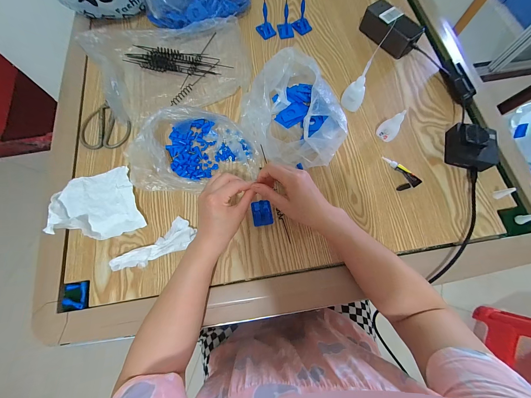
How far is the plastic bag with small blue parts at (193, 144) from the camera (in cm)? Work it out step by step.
Opposite edges: (126, 152), (258, 153)
Actual size: about 23.8 cm
Size in pixels = sqrt((258 - 126)^2 + (153 - 152)^2) = 132 px
Focal length: about 230 px
Distance from the camera = focal length * actual size / size in pixels = 230 * 23.8 / 132 = 41.5 cm
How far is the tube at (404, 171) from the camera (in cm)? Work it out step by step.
Opposite edges: (382, 157), (418, 185)
Actual size: about 8.6 cm
Size in pixels = sqrt((418 - 382)^2 + (185 - 157)^2) = 46 px
Distance from the camera = focal length * actual size / size in pixels = 230 * 8.6 / 46 = 43.0 cm
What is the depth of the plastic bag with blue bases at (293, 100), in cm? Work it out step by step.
Opposite edges: (293, 47), (293, 166)
Actual size: about 22.0 cm
Size in pixels = 166 - 47 = 119 px
Distance from the camera = focal length * actual size / size in pixels = 230 * 22.0 / 119 = 42.5 cm
